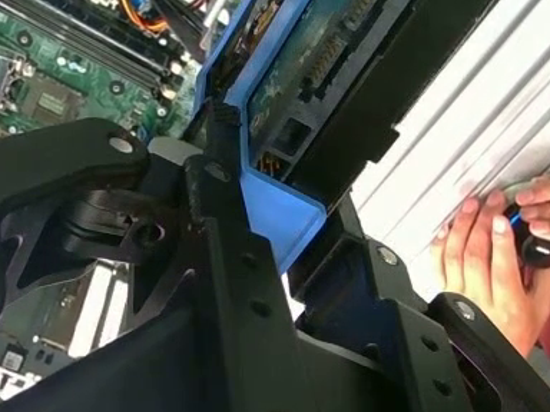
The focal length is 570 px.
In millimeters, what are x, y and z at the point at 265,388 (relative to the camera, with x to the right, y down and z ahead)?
(-1, 22, 68)

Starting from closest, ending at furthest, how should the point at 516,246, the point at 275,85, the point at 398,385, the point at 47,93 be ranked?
the point at 398,385, the point at 275,85, the point at 47,93, the point at 516,246

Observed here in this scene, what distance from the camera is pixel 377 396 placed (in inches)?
3.41

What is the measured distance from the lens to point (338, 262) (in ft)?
0.42

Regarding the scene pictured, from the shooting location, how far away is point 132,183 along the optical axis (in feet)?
0.36

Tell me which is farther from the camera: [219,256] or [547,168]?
[547,168]

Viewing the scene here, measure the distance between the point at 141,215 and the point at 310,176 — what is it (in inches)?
1.50

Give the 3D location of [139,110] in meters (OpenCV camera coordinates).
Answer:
(-0.106, -0.075, 0.437)

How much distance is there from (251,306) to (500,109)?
448 mm

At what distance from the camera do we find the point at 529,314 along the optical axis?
518 millimetres

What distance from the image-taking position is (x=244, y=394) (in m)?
0.07

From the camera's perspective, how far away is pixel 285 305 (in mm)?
84

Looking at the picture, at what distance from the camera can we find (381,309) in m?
0.10

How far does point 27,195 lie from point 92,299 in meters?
0.42

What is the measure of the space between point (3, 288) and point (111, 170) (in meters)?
0.04

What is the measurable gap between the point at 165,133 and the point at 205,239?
1.218ft

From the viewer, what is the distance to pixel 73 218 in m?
0.10

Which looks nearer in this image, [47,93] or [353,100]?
[353,100]

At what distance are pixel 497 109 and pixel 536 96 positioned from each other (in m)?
0.03

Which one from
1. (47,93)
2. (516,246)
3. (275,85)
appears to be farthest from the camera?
(516,246)

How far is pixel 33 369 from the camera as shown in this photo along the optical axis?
1.267ft

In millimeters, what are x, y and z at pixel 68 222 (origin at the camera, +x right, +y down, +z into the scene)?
(-38, 3, 101)

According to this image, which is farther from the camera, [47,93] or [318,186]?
[47,93]
